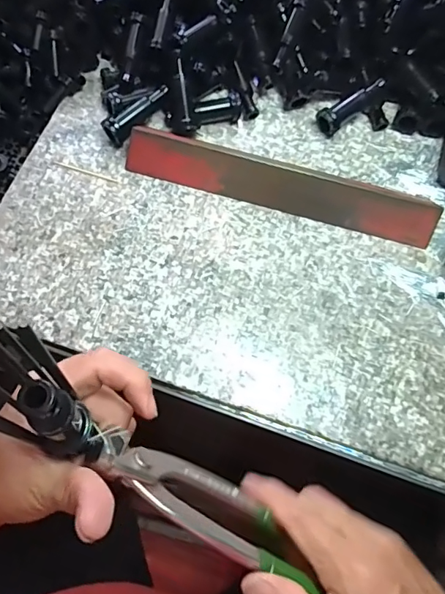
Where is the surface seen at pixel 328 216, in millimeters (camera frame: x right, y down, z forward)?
(88, -69, 412)

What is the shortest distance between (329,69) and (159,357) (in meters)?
0.313

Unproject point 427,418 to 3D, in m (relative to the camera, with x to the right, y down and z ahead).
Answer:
(0.146, 0.086, 0.362)

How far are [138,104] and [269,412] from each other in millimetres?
277

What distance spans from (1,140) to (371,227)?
33.8 centimetres

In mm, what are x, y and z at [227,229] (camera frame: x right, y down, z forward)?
(4, -57, 401)

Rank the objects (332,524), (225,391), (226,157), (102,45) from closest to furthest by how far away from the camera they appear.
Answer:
(332,524) < (225,391) < (226,157) < (102,45)

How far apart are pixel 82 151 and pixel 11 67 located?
0.105 meters

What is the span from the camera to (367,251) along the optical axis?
40.8 cm

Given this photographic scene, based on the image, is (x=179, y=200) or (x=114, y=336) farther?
(x=179, y=200)

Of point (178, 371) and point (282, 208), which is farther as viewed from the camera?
point (282, 208)

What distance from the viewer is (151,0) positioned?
1.384 ft

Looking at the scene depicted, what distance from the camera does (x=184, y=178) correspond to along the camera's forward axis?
1.345 feet

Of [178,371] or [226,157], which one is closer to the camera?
[178,371]

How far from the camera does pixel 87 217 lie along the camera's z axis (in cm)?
39.0

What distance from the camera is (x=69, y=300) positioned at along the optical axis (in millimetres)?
363

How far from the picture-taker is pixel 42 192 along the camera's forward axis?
1.298 ft

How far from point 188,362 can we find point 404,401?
0.521 feet

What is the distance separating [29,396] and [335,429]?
23.6cm

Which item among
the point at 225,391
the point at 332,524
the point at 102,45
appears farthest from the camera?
the point at 102,45

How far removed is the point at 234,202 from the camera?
410 millimetres

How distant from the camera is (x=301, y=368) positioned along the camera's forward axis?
1.192 feet

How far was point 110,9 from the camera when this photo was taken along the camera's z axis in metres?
0.420
